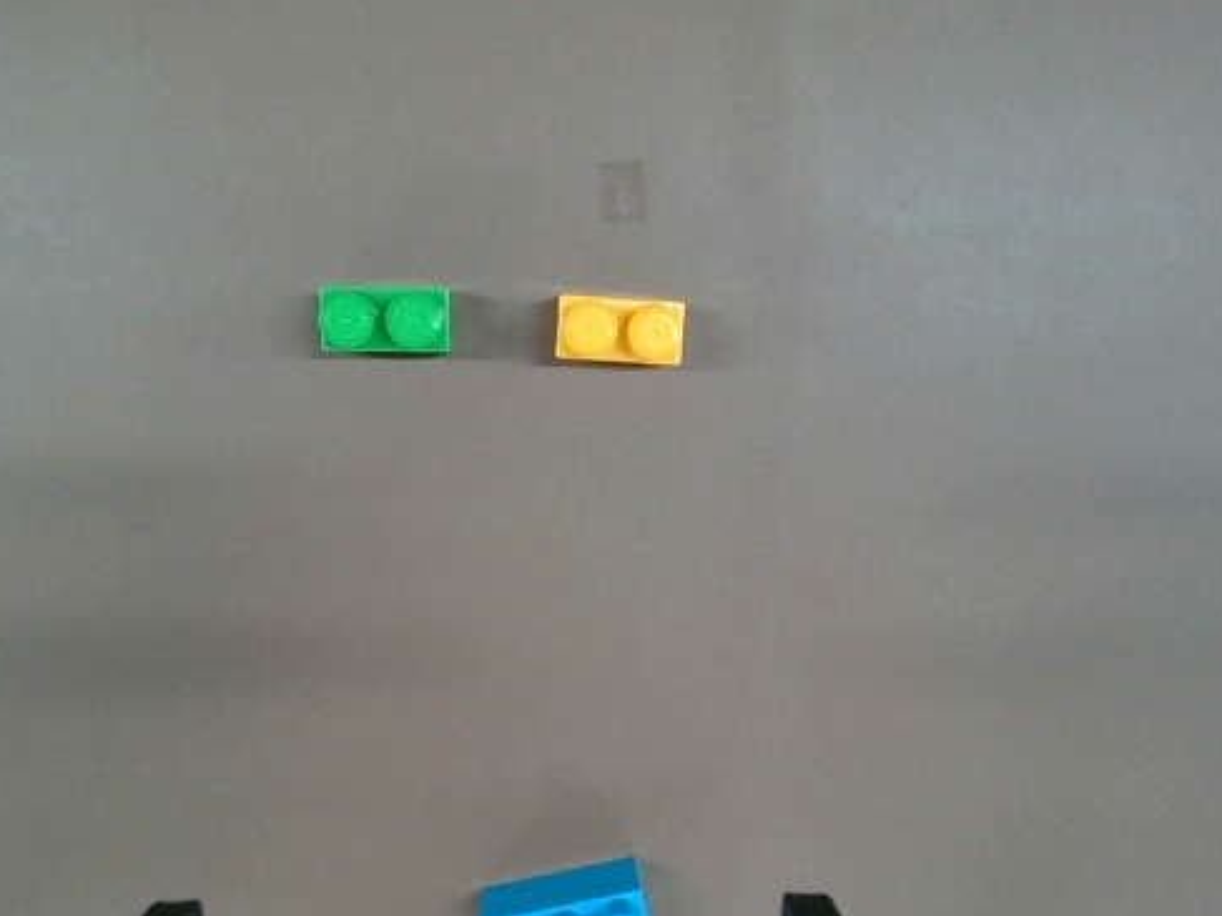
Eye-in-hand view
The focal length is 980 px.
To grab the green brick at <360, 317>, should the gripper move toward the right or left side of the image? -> left
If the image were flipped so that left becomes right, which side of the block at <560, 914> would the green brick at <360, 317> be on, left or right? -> right
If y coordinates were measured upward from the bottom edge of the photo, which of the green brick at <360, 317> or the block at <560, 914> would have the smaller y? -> the block
